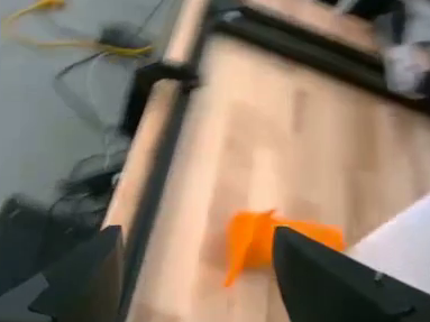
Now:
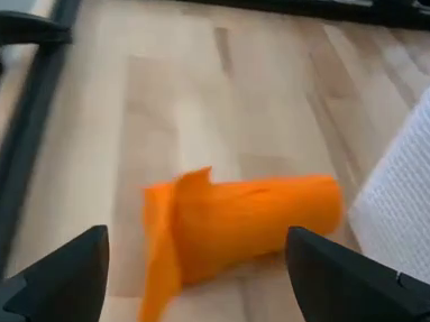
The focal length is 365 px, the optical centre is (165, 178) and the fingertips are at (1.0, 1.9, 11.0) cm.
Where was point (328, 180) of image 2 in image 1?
[337, 230]
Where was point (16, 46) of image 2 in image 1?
[161, 80]
